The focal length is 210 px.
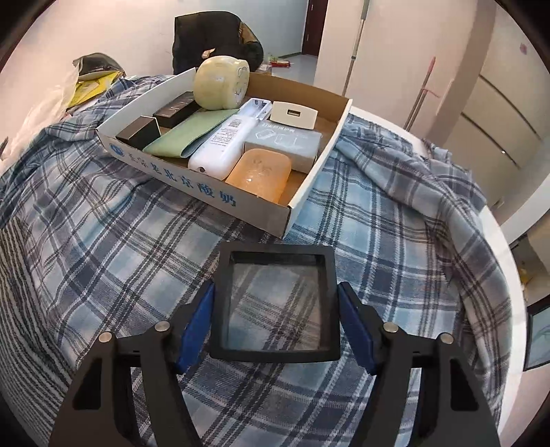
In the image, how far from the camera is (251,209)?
0.134 metres

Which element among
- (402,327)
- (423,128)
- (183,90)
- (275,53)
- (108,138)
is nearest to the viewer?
(402,327)

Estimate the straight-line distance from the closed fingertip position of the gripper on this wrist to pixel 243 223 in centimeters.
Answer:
5.4

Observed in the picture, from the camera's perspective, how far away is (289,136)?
0.590 feet

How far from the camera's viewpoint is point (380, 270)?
0.144 meters

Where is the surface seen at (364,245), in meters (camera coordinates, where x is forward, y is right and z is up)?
(0.154, 0.071, -0.013)

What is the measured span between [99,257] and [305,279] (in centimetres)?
16.5

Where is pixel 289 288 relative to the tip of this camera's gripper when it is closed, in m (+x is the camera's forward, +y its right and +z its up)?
(0.004, 0.009, -0.002)

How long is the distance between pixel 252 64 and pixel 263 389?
1.515 m

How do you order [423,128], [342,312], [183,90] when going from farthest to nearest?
[423,128]
[183,90]
[342,312]

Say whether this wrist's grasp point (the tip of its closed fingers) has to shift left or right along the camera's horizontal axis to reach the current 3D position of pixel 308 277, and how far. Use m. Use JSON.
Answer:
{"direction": "right", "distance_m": 0.022}

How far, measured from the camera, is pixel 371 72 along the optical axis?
40.09 inches

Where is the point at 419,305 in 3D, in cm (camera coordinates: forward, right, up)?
(12.8, 11.3, -5.9)

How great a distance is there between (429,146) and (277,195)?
28.3 cm

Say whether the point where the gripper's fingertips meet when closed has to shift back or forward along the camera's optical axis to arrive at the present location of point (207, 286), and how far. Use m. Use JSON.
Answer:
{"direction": "back", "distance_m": 0.024}

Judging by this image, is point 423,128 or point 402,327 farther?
point 423,128

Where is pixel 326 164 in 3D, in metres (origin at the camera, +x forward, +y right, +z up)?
(0.196, 0.051, 0.063)

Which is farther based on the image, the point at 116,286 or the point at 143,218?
the point at 143,218

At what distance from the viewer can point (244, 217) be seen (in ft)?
0.485

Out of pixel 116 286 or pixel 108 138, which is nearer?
pixel 116 286

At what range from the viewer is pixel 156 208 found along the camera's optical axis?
0.512 feet

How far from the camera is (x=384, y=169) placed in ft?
0.626

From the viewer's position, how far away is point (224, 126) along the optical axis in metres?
0.188

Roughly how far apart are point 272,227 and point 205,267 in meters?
0.053

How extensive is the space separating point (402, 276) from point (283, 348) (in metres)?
0.106

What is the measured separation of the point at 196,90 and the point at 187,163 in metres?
0.097

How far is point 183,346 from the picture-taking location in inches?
2.56
